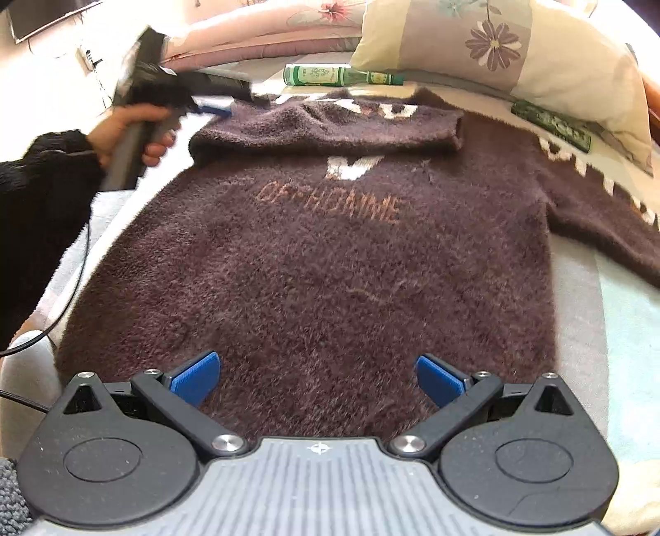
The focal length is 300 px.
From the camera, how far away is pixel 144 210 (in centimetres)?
31.4

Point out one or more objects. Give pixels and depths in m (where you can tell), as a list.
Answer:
- green bottle (338, 75): 0.488 m
- patchwork bed (627, 330)

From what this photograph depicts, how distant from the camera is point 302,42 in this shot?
2.253ft

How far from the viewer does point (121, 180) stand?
25.2 cm

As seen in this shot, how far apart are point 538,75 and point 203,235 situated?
0.595 metres

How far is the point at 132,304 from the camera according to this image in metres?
0.246

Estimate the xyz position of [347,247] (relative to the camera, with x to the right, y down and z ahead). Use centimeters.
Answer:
(2.3, -3.0, 24.5)

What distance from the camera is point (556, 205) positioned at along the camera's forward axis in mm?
237

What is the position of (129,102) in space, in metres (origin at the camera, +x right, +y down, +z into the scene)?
(-0.186, -0.178, 0.221)

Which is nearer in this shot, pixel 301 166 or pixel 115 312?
pixel 115 312

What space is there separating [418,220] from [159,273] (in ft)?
0.785

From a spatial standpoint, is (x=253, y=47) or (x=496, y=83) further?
(x=253, y=47)

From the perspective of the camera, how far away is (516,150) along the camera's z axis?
29.4 cm

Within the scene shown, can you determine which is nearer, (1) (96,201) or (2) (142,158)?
(2) (142,158)

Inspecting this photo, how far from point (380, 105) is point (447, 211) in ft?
0.738

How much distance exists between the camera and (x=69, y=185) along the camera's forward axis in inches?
8.36

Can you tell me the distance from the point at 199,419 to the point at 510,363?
0.619 feet

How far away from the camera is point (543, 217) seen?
21.8cm
